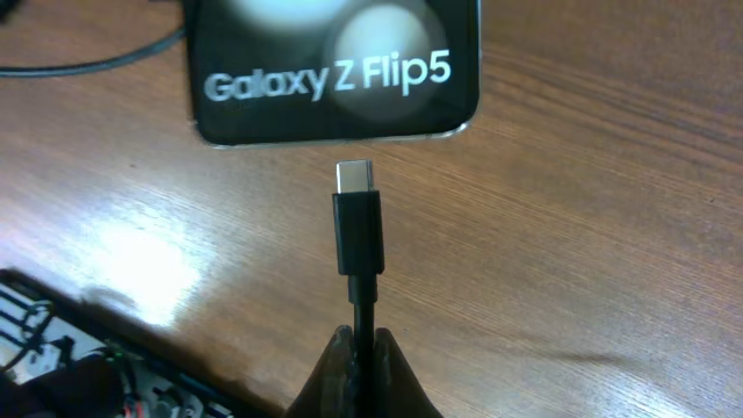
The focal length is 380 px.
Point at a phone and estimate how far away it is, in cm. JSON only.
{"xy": [316, 70], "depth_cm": 8.7}
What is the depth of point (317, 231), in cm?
32.9
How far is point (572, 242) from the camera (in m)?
0.280
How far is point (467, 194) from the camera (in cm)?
29.8
